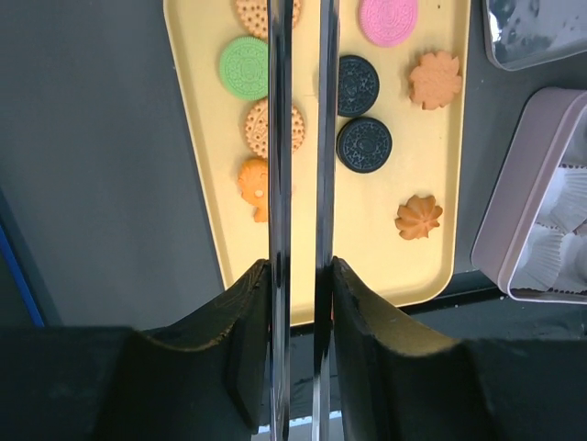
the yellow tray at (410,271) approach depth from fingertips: 11.3 centimeters
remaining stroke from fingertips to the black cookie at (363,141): 15.5 centimeters
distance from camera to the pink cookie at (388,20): 26.5 centimeters
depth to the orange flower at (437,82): 28.0 centimeters
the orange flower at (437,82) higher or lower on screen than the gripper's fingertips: higher
